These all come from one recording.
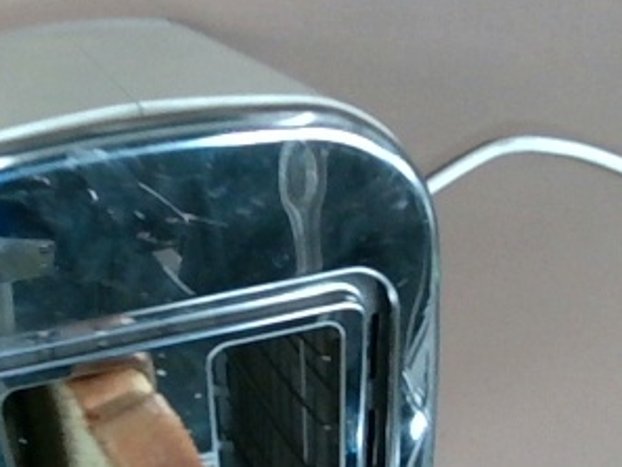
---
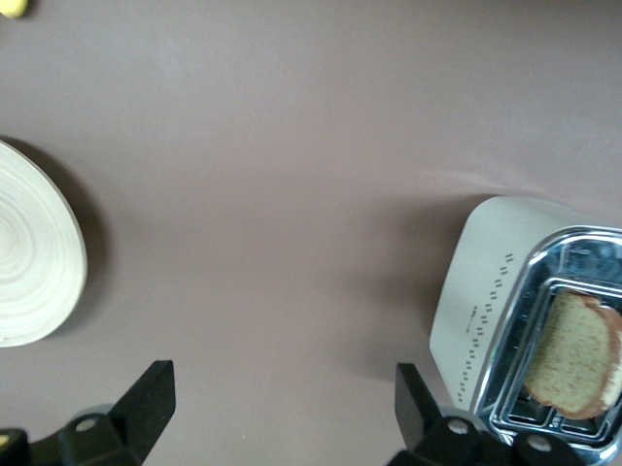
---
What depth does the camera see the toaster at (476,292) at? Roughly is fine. I'd say 395 mm.
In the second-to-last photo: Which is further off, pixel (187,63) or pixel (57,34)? pixel (57,34)
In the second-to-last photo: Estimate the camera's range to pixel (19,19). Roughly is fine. About 324 mm.
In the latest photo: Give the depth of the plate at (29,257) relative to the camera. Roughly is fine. The depth is 510 mm.
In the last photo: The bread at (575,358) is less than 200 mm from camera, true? Nope
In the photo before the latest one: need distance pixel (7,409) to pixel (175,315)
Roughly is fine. Somewhere around 48 mm.
